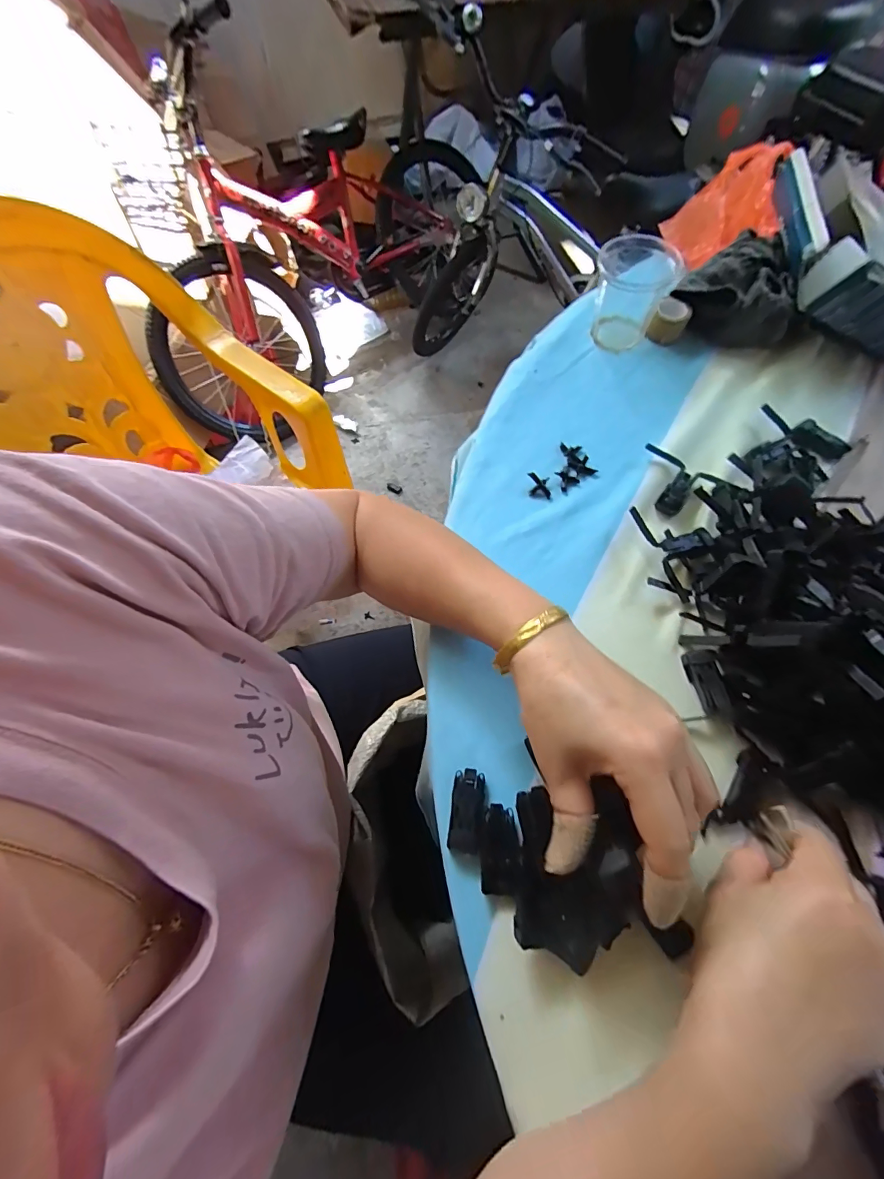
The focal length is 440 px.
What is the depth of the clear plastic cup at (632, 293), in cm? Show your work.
Endpoints: (629, 233), (629, 350)
Physical span ≈ 11.4 cm
Span in the image = 350 - 233 = 117 px
Distance = focal length * physical span / span in the image = 440 * 11.4 / 117 = 42.9 cm
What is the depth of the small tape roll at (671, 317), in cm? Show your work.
Endpoints: (680, 301), (657, 344)
Physical span ≈ 4.9 cm
Span in the image = sqrt((680 - 657)^2 + (344 - 301)^2) = 49 px
Distance = focal length * physical span / span in the image = 440 * 4.9 / 49 = 44.0 cm
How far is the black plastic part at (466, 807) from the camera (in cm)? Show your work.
Endpoints: (472, 769), (463, 856)
Physical span ≈ 5.6 cm
Span in the image = sqrt((472 - 463)^2 + (856 - 769)^2) = 87 px
Distance = focal length * physical span / span in the image = 440 * 5.6 / 87 = 28.3 cm
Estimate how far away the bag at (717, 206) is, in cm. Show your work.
Endpoints: (682, 258), (793, 147)
Physical span ≈ 17.4 cm
Span in the image = sqrt((793 - 682)^2 + (258 - 147)^2) = 157 px
Distance = focal length * physical span / span in the image = 440 * 17.4 / 157 = 48.8 cm
